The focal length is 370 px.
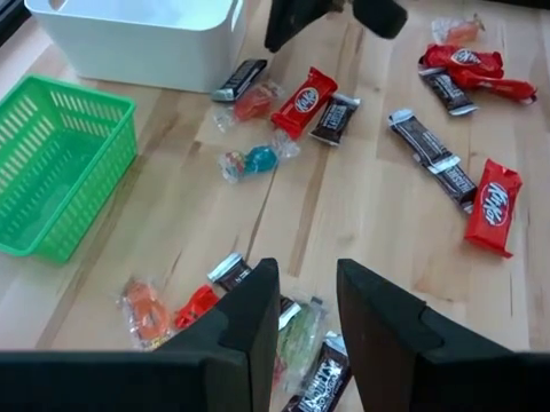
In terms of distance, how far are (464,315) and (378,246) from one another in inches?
3.23

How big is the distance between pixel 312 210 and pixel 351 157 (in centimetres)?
7.1

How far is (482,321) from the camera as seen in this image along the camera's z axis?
0.919 ft

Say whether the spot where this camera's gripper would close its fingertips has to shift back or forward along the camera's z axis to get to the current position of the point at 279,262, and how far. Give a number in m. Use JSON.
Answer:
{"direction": "forward", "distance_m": 0.193}

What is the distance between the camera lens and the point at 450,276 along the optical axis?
0.977ft

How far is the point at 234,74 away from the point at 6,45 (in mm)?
276

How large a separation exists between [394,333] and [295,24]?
345 mm

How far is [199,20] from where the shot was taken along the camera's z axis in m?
0.452

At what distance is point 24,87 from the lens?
1.068 ft

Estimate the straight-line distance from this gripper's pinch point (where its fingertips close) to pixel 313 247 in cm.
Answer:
20.2

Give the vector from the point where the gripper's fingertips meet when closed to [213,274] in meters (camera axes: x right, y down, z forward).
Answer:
(-0.058, 0.034, 0.184)

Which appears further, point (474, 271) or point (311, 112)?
point (311, 112)

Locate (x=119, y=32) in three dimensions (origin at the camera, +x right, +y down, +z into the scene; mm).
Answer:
(-142, -159, 339)

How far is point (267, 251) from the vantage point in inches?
12.09

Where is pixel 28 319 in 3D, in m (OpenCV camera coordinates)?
(-0.187, 0.086, 0.277)

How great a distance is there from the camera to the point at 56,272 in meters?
0.296

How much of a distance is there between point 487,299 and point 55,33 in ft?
1.483

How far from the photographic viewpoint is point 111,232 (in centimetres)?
31.4

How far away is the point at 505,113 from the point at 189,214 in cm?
34.1

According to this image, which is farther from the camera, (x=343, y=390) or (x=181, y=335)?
(x=343, y=390)

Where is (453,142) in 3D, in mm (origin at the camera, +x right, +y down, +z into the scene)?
(177, -63, 368)

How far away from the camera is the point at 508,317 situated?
11.07 inches

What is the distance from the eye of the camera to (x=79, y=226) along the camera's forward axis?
297 mm

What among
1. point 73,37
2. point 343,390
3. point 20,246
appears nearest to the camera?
point 343,390

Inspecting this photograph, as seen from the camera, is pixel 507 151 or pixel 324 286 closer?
pixel 324 286

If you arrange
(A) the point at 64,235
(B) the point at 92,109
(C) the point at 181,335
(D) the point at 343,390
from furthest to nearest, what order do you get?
(B) the point at 92,109 > (A) the point at 64,235 > (D) the point at 343,390 > (C) the point at 181,335

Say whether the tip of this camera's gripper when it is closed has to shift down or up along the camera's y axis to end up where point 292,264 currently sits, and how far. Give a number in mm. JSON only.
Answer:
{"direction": "down", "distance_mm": 28}
